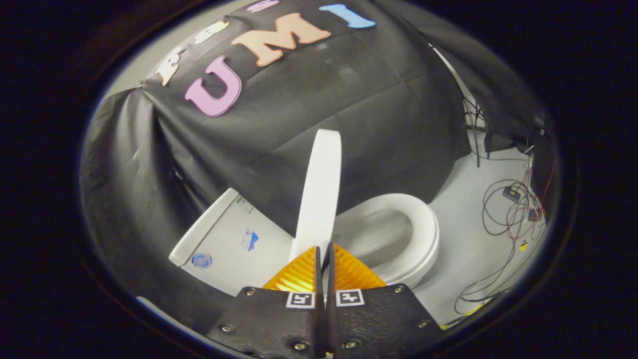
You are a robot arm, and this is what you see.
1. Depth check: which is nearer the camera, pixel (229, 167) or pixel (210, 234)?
Pixel (210, 234)
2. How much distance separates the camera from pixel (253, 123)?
62.9 cm
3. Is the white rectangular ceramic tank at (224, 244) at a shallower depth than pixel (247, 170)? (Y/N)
Y
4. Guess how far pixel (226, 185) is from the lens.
73.5 cm
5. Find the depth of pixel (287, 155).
69.8 cm
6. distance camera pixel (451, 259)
43.6 cm
